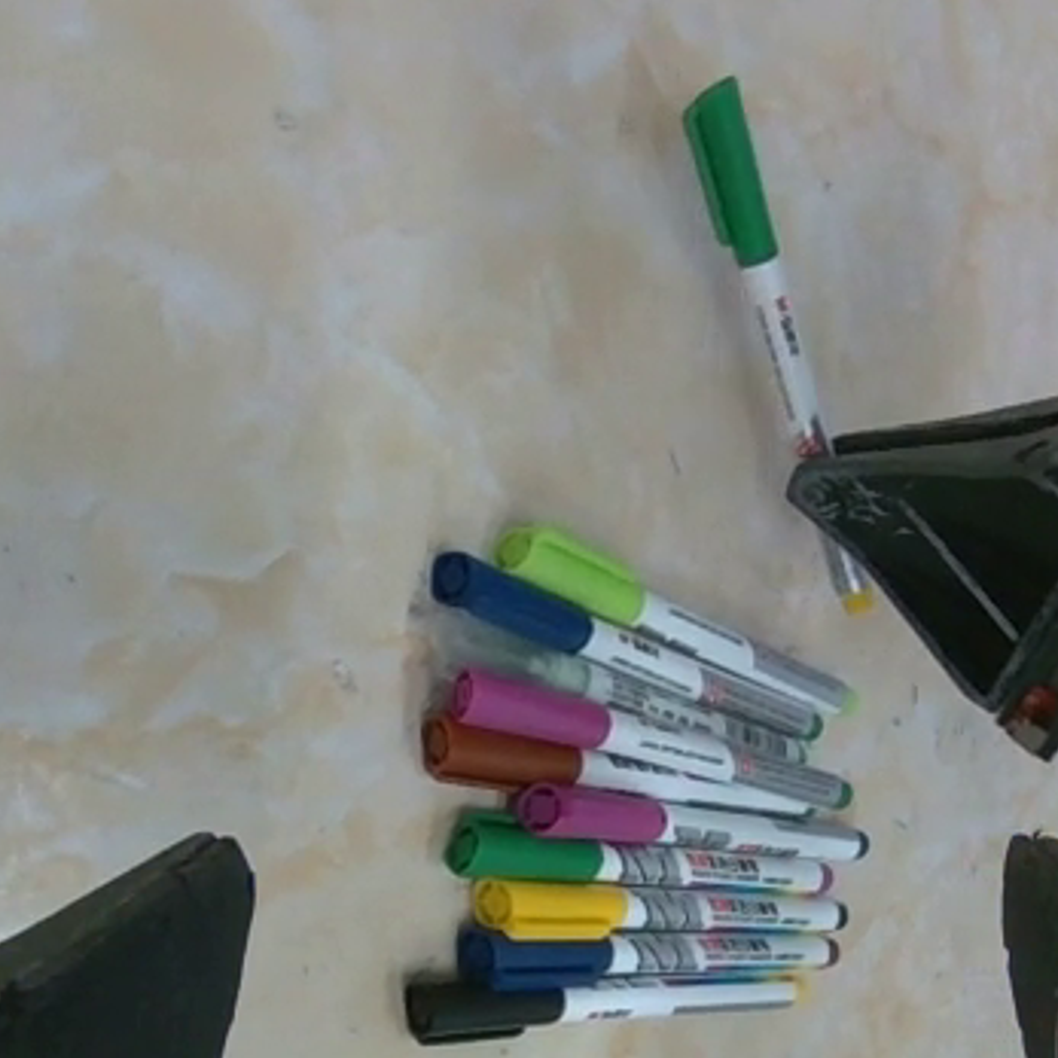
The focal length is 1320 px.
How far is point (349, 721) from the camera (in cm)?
27.2
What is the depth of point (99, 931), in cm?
11.0
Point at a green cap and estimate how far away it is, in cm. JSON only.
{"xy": [718, 132], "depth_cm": 33.1}
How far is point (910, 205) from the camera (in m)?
0.421
